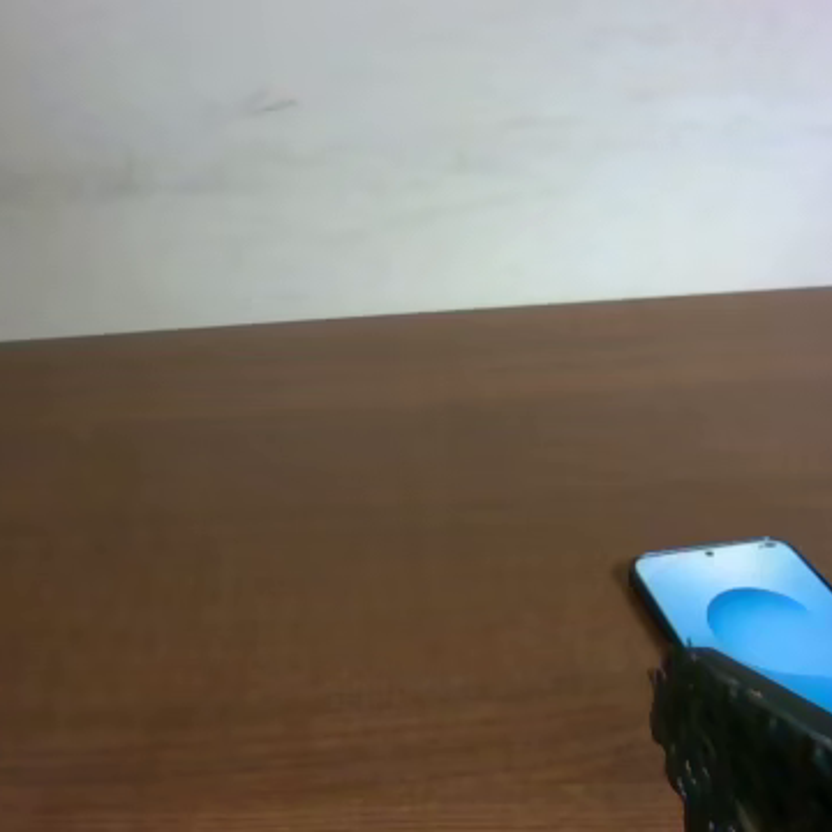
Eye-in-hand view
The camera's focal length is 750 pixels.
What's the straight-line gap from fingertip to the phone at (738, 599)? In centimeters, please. About 28.4 centimeters.
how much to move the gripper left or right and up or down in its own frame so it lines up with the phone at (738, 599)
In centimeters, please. Right: 17.4 centimeters and down: 13.6 centimeters.
